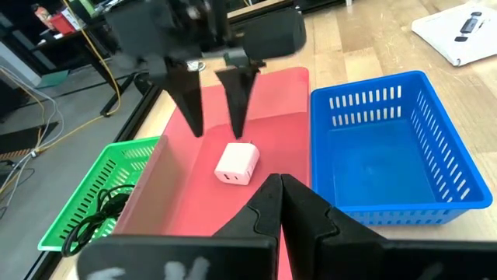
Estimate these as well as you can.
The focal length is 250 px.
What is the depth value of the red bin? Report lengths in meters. 0.313 m
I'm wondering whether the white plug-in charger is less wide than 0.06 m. yes
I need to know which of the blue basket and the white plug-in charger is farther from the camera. the white plug-in charger
